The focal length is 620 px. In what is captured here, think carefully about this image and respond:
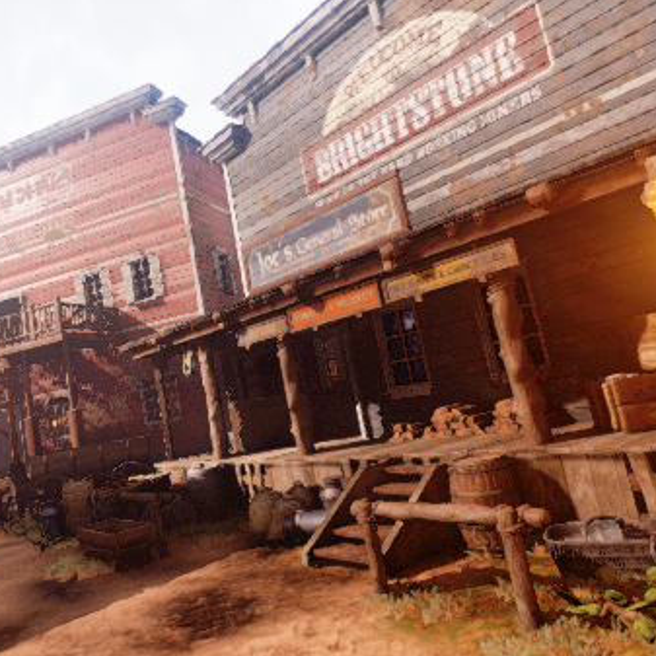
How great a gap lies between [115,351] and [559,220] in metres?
15.2

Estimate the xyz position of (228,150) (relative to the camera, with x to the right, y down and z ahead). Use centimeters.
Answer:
(-234, -411, 1400)

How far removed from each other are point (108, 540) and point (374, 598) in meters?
4.59

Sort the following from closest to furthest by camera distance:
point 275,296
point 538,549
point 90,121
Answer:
point 538,549, point 275,296, point 90,121

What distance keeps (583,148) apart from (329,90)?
4.99 meters

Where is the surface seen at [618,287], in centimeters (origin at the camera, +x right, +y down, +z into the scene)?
(357, -55, 865)

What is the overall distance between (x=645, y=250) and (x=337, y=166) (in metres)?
5.46

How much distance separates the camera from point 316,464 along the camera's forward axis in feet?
33.0

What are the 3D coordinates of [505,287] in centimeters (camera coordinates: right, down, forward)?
(197, -50, 766)

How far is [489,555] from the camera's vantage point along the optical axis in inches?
279

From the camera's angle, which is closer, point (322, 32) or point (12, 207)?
point (322, 32)

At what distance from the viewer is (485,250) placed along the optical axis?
762cm

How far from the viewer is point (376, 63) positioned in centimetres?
1100

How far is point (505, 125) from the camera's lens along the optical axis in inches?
374

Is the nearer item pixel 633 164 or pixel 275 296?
pixel 633 164

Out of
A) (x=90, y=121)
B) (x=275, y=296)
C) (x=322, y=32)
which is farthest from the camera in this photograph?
(x=90, y=121)

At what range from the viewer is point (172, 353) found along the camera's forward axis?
13967mm

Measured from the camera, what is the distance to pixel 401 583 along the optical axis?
6.71m

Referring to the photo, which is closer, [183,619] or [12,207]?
[183,619]

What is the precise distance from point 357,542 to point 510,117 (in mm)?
6289

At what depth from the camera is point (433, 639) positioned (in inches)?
206

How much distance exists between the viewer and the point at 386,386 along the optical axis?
37.4 feet

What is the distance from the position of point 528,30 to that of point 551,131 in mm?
1508
